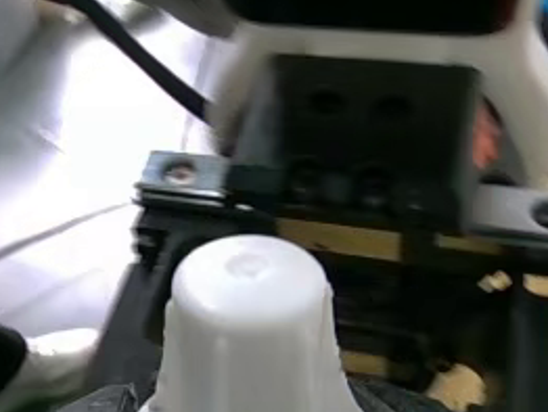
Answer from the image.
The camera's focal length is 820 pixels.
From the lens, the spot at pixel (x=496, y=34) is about 0.126 m away.
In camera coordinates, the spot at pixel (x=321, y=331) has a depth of 0.075 m.
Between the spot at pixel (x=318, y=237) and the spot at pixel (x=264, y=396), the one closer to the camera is the spot at pixel (x=264, y=396).
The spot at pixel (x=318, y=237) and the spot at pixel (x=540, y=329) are 0.039 m apart.
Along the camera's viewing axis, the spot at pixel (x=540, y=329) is 0.138 m out.
